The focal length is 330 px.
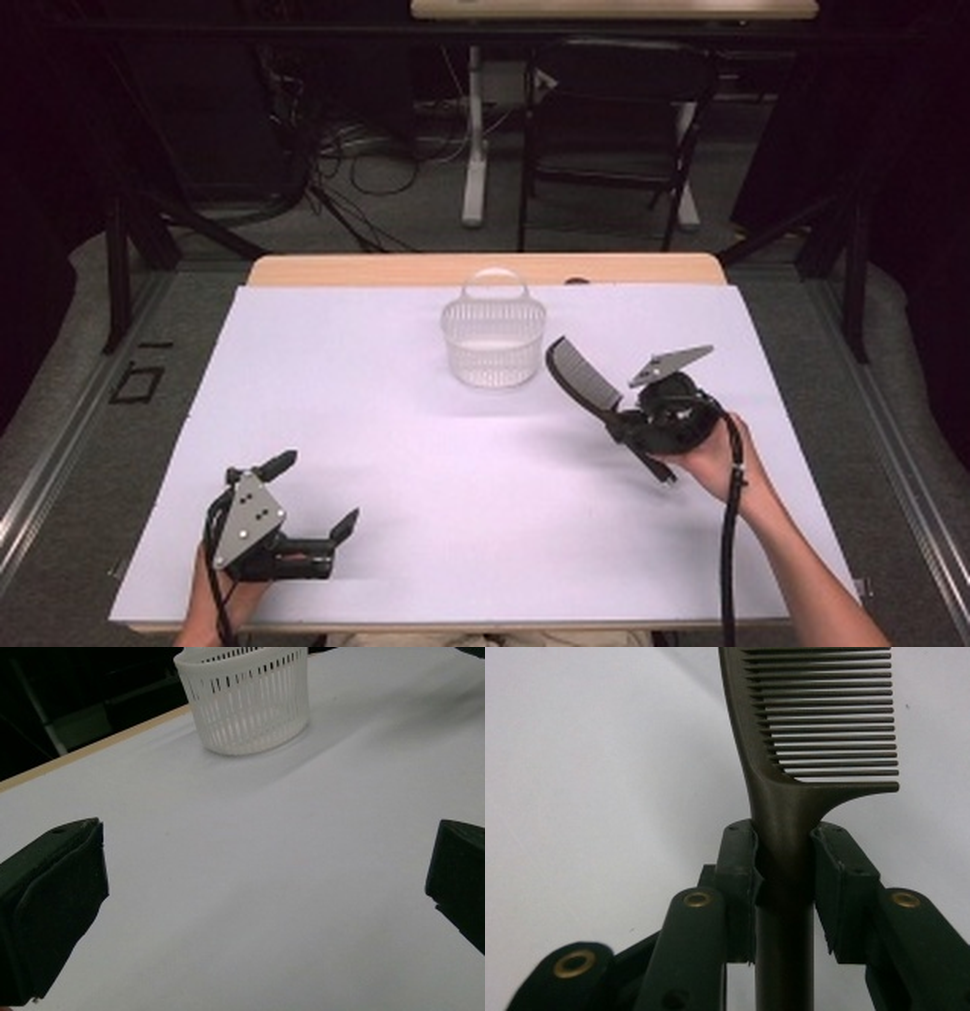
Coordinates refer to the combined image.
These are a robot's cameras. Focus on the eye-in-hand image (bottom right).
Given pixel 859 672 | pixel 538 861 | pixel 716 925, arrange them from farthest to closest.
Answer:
pixel 538 861, pixel 859 672, pixel 716 925

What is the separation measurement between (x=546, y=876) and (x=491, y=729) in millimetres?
104

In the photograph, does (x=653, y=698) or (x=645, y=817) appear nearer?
(x=645, y=817)

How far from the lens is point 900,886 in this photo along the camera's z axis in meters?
0.152

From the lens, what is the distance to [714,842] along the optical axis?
169 mm

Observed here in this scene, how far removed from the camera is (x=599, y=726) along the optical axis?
0.202 metres

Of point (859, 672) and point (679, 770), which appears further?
point (679, 770)

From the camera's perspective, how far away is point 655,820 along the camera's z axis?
0.177 metres

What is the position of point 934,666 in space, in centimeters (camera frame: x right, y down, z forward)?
(12.9, -10.2, 19.4)

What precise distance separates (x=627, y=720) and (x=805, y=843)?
0.504 feet

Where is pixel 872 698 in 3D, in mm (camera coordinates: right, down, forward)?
(39, -35, 86)

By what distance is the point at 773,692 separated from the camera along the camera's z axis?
0.089 meters

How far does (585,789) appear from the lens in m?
0.188

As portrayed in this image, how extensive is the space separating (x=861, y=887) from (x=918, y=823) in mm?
117

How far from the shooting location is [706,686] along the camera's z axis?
20.5 cm

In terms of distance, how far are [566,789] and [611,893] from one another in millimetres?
66

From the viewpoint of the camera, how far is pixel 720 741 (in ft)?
0.624
